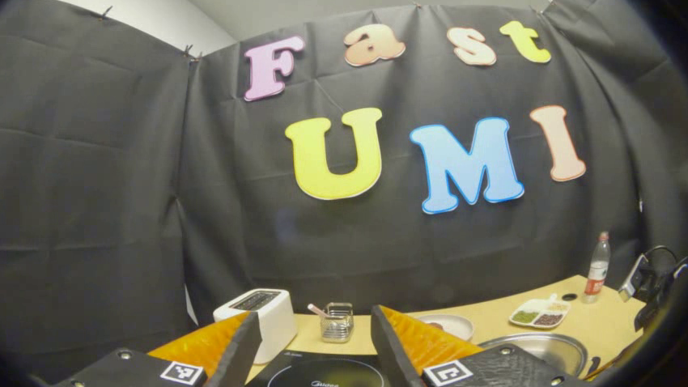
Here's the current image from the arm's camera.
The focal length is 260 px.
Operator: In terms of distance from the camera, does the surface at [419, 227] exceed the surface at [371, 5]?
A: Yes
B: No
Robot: B
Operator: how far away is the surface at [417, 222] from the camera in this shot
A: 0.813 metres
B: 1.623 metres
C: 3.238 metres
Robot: A
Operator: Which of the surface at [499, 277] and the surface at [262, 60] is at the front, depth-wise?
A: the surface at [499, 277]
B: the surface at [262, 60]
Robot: A
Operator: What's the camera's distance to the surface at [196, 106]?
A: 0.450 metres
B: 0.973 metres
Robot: B
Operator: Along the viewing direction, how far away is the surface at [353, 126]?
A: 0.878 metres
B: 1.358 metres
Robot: A
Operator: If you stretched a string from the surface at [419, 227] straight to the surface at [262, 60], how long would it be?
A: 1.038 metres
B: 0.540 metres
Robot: A
